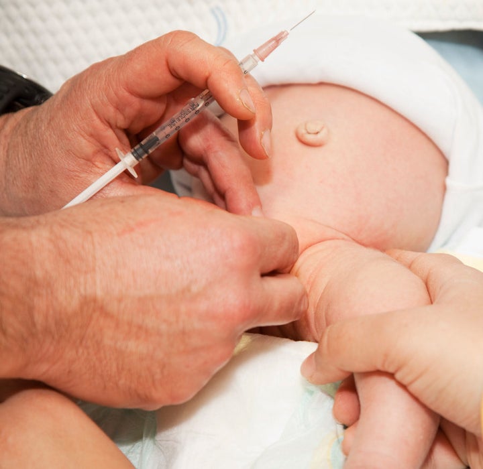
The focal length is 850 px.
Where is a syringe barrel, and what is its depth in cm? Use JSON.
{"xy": [172, 125], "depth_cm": 41.4}
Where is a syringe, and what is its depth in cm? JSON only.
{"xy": [176, 120], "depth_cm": 41.2}
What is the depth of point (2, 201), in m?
0.465
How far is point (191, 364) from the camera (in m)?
0.349
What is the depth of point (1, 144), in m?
0.471
